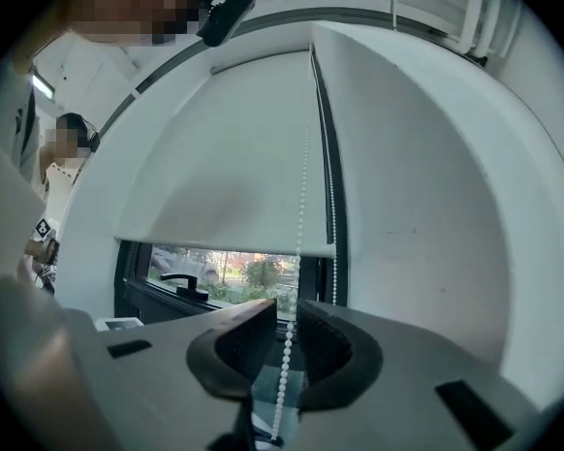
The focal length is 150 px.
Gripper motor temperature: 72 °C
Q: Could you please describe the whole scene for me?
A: A gripper's two dark fingertips point towards a window that is mostly covered by a pale roller blind, with a beaded chain hanging in front of it. Greenery can be seen outside through the uncovered lower part of the window. At the left, there are people with blurred-out faces in a bright room with white walls.
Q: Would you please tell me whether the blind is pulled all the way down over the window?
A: No, the lower part of the window is uncovered.
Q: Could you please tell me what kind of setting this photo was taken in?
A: Indoors, beside a window
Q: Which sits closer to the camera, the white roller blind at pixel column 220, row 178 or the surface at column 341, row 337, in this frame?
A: the surface at column 341, row 337
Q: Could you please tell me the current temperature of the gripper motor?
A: 72 °C
